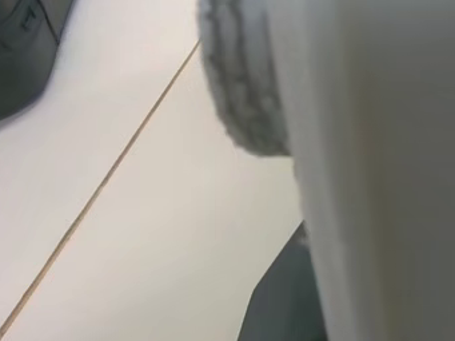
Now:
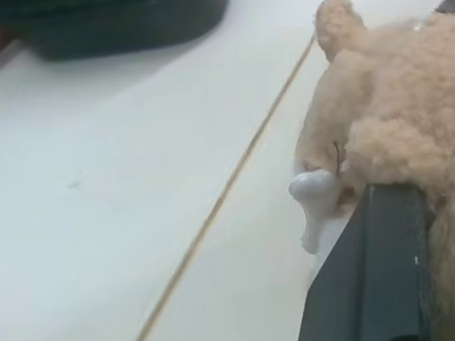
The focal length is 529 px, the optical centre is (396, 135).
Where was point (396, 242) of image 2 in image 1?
on the gripper
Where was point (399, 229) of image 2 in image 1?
on the gripper
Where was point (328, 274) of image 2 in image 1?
on the gripper
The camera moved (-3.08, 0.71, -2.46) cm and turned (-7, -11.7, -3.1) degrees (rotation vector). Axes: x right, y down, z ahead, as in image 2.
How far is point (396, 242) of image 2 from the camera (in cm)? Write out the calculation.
Same point in image 1: it moves with the camera, so can't triangulate
Estimated depth ~ 6.7 cm
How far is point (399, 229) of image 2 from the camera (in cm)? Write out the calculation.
Same point in image 1: it moves with the camera, so can't triangulate
Estimated depth ~ 6.9 cm
